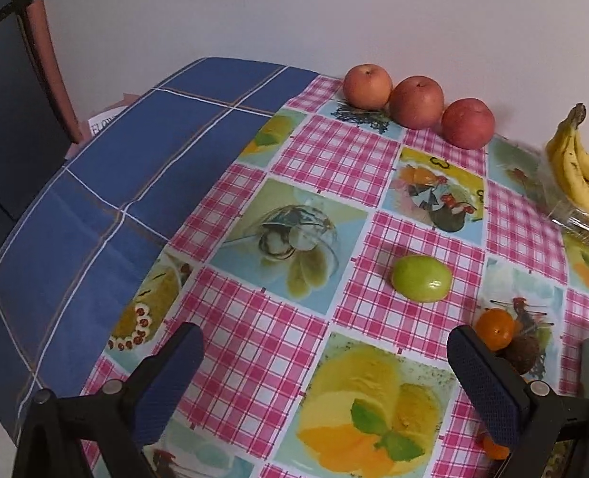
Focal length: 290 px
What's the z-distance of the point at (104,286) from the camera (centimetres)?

24.3 centimetres

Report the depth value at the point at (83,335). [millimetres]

215 millimetres

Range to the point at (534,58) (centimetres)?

24.7 centimetres

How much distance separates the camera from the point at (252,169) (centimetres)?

31.5 centimetres

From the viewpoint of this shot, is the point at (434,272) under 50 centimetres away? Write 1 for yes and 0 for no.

1

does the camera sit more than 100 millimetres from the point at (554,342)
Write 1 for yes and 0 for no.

1

